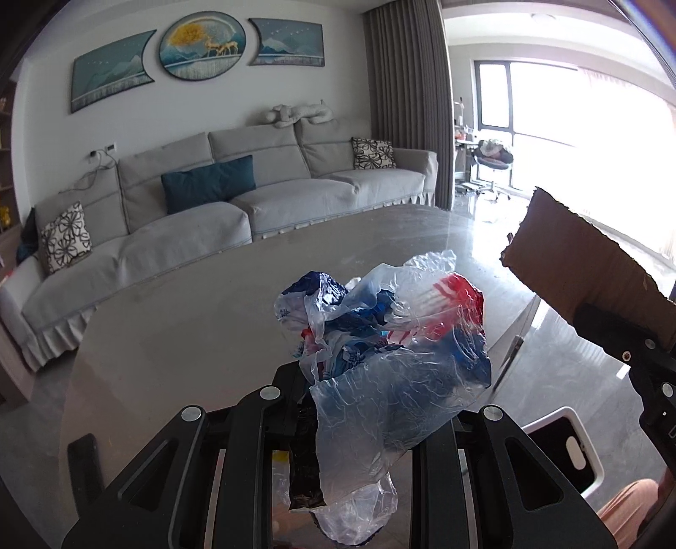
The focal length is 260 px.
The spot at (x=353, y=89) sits 7.2 ft from the camera.
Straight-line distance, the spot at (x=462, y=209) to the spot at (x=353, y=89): 5.7 ft.
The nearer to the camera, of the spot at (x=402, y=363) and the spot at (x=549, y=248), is the spot at (x=402, y=363).
